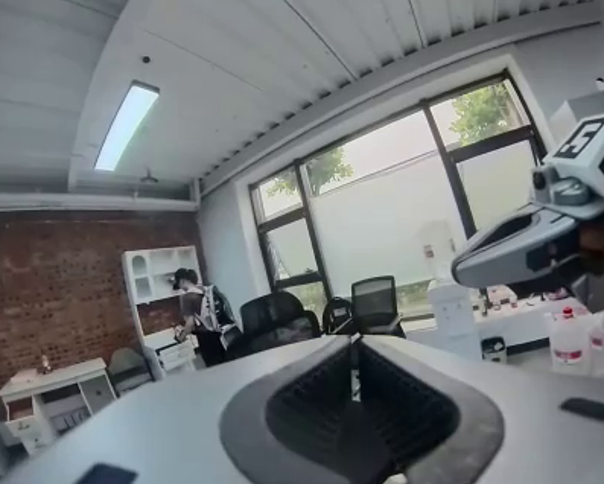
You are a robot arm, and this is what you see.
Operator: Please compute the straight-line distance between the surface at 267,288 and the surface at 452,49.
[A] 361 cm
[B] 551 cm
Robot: [A] 361 cm
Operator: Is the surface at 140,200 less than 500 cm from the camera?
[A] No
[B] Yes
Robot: [B] Yes
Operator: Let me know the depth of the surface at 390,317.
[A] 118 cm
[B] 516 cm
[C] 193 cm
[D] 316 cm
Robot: [C] 193 cm
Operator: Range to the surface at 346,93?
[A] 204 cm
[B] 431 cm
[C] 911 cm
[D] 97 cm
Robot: [A] 204 cm
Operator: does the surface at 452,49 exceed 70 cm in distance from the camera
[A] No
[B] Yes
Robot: [B] Yes
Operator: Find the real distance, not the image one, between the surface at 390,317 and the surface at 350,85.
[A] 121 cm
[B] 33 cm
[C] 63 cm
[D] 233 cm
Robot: [D] 233 cm
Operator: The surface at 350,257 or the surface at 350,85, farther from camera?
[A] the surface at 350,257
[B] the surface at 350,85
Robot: [A] the surface at 350,257
